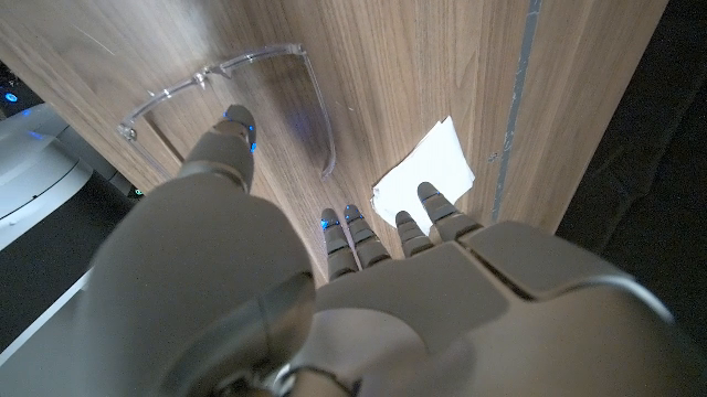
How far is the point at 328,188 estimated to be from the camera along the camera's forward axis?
321mm

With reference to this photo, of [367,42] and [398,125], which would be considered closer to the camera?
[367,42]

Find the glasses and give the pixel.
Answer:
(203, 77)

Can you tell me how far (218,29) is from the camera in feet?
0.639

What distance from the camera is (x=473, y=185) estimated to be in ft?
1.445

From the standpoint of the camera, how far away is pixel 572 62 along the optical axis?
14.32 inches

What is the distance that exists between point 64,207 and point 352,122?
0.446 metres

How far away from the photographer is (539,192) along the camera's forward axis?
54.9 cm

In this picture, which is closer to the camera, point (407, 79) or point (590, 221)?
point (407, 79)

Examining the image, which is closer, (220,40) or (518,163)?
(220,40)

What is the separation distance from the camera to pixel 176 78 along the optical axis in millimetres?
202

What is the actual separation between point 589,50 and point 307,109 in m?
0.428

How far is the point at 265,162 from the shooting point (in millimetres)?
270

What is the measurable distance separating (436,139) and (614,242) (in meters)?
0.590

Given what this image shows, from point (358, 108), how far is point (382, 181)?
0.105 m

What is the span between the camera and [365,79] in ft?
0.858

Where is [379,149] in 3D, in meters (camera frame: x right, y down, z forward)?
(0.040, -0.066, 0.318)

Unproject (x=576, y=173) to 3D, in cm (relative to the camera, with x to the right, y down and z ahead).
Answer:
(52.3, -6.7, 56.4)
